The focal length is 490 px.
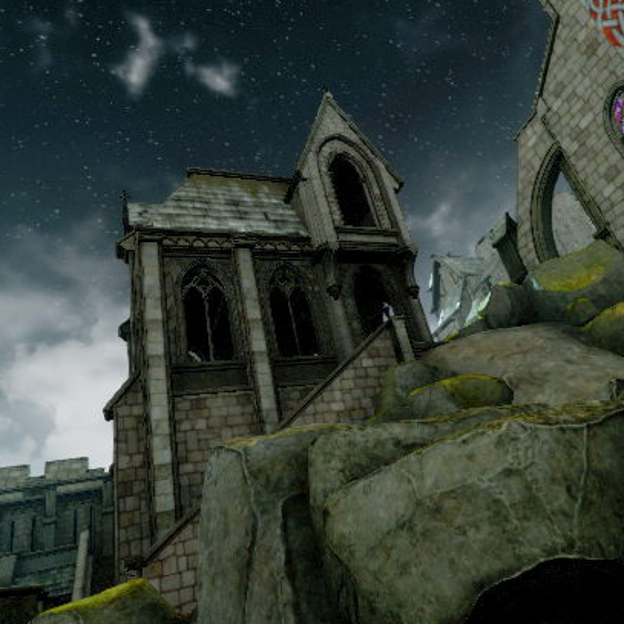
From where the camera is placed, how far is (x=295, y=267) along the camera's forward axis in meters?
20.4

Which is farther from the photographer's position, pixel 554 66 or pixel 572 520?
pixel 554 66

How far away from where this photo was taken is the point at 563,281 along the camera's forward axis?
1569cm

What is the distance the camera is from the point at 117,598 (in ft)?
27.3

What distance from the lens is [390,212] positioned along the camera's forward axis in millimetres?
22190

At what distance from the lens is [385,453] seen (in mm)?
5349

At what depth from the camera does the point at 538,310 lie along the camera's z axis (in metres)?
16.3

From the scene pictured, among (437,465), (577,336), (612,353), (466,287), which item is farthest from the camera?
(466,287)

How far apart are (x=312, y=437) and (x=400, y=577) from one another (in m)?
3.12

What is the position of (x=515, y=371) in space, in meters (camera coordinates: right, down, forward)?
(5.18, 1.52, 11.94)

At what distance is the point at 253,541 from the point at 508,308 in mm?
12722

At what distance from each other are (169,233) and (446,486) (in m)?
17.1

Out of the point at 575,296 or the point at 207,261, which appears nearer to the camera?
the point at 575,296

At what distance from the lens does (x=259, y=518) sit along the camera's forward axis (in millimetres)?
5929

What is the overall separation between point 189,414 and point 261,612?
35.8 ft

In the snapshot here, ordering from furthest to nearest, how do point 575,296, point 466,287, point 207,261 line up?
1. point 466,287
2. point 207,261
3. point 575,296

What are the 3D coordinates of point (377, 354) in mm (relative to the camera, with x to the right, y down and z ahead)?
(2238, 1441, 16148)

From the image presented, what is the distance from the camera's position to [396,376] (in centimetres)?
1429

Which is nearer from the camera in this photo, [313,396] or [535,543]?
[535,543]

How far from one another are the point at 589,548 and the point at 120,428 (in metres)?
14.2

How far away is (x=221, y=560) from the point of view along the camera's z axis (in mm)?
6455

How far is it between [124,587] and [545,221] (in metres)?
19.6

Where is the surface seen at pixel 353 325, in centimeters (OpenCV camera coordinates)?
(174, 58, 1977)
